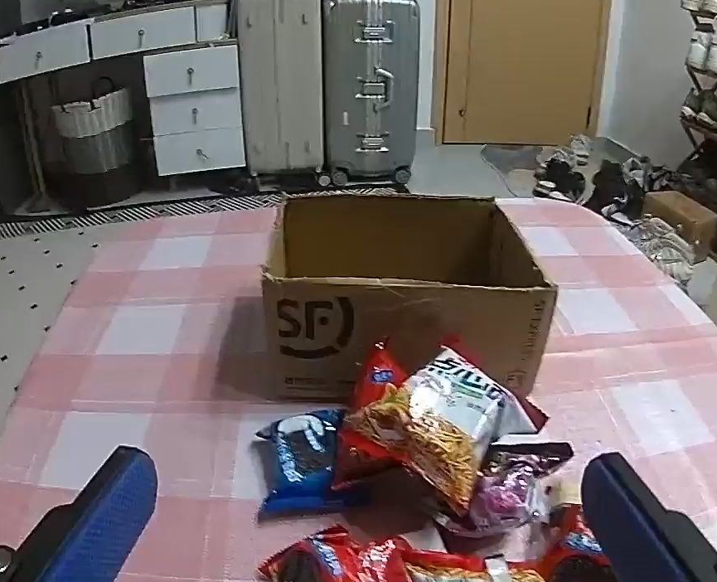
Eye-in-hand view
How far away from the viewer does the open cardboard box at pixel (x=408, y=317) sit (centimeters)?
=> 34.0
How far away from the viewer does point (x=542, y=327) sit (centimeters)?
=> 34.4
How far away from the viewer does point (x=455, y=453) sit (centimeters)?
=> 25.7
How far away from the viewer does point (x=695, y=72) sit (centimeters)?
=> 150.5
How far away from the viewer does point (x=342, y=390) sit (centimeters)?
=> 38.0
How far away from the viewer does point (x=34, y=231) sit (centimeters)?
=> 168.5
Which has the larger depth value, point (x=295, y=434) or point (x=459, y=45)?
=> point (x=459, y=45)
